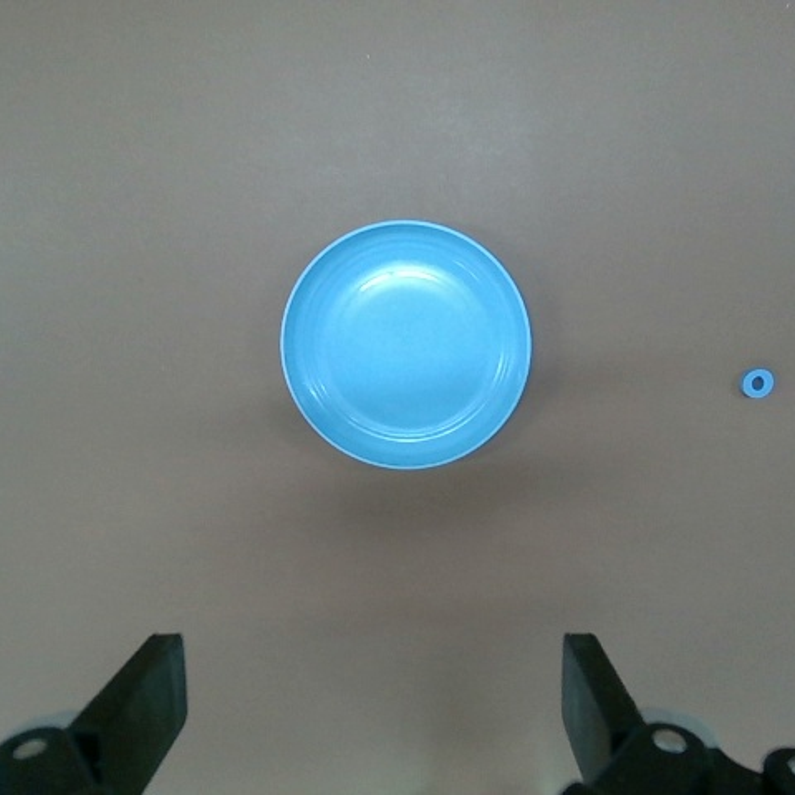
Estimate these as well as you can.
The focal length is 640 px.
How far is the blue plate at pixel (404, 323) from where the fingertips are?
About 38 centimetres

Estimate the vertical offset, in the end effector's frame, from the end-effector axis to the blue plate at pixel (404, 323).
Up by 10 centimetres

